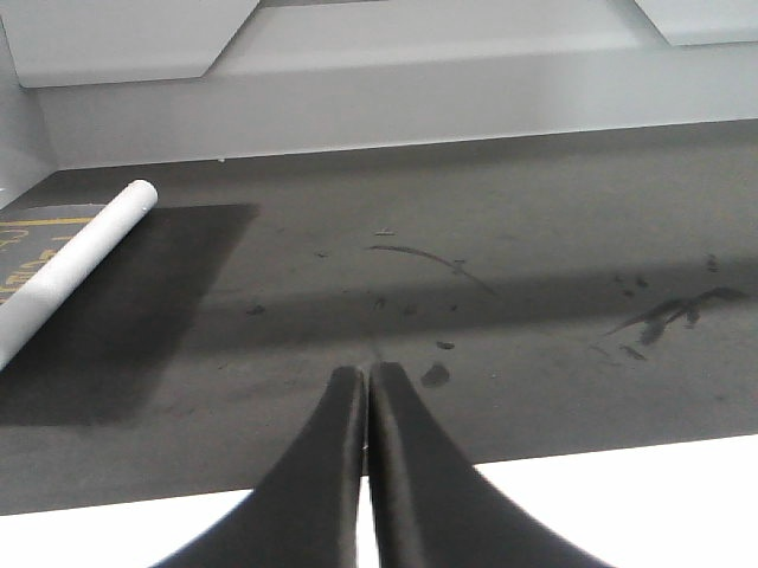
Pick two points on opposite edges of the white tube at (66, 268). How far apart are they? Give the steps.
Physical size: about 3.2 cm
Edge pixels: (53, 257), (81, 282)
Size in the image = sqrt((81 - 53)^2 + (282 - 257)^2) = 38 px
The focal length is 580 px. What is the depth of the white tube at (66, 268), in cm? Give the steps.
Depth = focal length * physical size / size in the image = 580 * 3.2 / 38 = 48.8 cm
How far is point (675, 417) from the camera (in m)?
0.347
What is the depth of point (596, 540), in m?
0.253
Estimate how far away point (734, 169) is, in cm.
76.6
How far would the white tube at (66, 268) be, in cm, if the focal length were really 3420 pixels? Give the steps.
Depth = focal length * physical size / size in the image = 3420 * 3.2 / 38 = 288.0 cm
